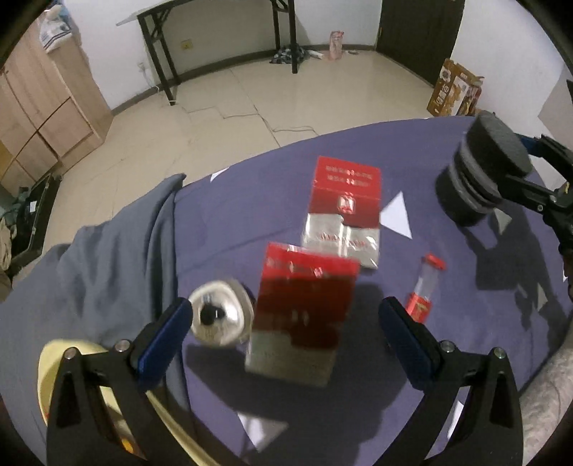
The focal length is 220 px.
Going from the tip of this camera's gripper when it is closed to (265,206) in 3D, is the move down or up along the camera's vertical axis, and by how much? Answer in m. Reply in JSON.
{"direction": "up", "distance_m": 0.059}

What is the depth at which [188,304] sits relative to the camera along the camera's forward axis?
9.8cm

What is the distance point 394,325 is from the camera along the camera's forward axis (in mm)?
85

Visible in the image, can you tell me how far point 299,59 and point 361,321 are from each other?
1.74 m

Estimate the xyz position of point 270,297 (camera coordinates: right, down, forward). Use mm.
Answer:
(-8, 37, 127)

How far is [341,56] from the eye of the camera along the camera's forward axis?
1344 millimetres

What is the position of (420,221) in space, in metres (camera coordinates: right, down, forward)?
(0.128, -0.012, 0.177)

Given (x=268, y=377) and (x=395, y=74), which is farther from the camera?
(x=395, y=74)

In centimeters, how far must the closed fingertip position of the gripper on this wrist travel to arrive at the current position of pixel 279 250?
2.6

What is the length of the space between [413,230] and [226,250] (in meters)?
0.16

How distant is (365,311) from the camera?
151mm

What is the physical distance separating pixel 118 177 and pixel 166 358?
1.15 metres

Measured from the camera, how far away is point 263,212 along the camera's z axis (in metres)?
0.18

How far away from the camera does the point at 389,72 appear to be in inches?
49.07

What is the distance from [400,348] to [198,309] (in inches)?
4.53

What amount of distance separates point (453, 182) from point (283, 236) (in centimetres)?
16.8

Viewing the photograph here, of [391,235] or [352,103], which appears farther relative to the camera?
[352,103]

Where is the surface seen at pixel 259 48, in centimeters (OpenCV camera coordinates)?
(-18.6, -142.5, 124.0)

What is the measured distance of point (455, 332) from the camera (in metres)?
0.14

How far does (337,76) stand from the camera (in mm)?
1162

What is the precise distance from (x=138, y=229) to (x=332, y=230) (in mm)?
168

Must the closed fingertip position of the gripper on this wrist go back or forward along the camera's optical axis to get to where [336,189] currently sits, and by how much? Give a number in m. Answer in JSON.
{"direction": "forward", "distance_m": 0.036}

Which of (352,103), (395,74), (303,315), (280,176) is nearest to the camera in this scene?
(303,315)

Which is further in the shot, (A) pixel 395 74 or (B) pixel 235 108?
(A) pixel 395 74

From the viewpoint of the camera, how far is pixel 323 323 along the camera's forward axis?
0.12 meters

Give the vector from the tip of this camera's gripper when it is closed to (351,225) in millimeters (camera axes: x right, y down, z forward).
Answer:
(49, -42, 24)

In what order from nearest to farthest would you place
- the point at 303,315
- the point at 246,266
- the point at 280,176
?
the point at 303,315 → the point at 246,266 → the point at 280,176
